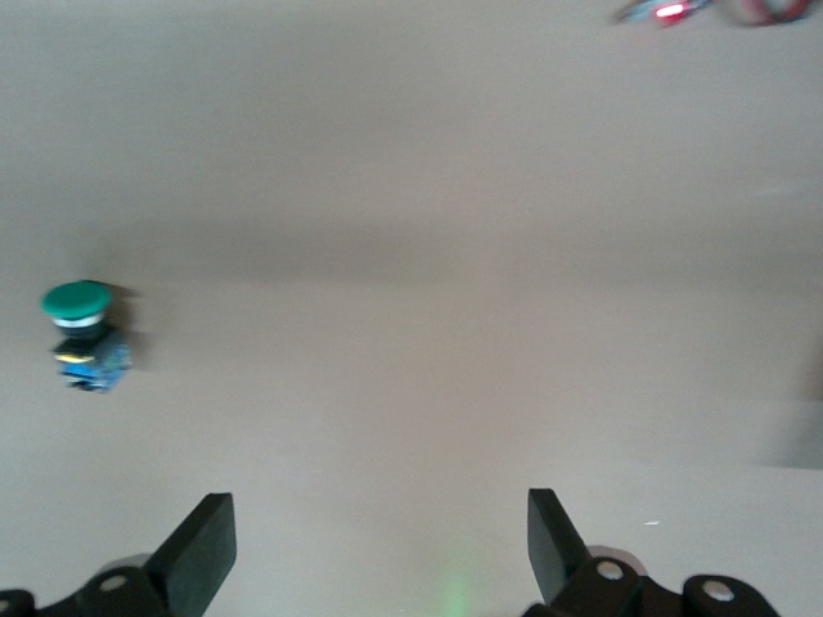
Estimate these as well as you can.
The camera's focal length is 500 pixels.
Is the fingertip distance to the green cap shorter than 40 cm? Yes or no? Yes
